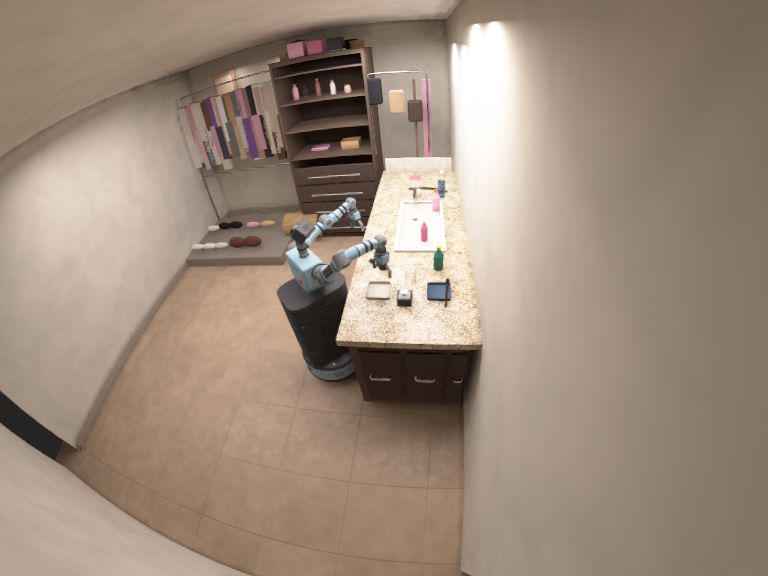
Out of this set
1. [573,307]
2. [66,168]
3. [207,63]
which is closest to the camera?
[573,307]

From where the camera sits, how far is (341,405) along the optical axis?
2412mm

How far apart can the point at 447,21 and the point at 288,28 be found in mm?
1782

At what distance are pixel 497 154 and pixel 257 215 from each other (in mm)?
4295

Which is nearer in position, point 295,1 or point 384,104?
point 295,1

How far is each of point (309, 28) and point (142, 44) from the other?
237.3 centimetres

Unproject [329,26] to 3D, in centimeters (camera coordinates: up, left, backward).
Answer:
(307.0, 64.0, -278.7)

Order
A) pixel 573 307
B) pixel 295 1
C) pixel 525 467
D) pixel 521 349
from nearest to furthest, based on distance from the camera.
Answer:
1. pixel 573 307
2. pixel 525 467
3. pixel 521 349
4. pixel 295 1

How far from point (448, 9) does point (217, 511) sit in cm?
457.7

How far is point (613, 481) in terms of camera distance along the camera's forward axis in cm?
33.3

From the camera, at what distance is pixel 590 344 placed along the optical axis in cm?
49.0

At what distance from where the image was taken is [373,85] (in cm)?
283.0

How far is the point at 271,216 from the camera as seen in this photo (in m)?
4.579

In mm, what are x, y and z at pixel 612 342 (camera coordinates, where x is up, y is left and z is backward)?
(-88, -369, -413)

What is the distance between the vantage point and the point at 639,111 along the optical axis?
0.950ft

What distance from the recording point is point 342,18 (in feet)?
7.463

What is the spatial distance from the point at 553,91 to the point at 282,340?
9.617ft

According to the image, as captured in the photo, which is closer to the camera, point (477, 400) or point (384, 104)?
point (477, 400)

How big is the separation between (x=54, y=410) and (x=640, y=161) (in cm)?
416.9

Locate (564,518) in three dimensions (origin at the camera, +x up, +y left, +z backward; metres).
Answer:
(-0.471, -0.369, -0.451)

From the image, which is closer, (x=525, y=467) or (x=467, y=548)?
(x=525, y=467)

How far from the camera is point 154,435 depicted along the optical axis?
2.177m

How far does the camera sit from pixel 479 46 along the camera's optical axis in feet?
4.250
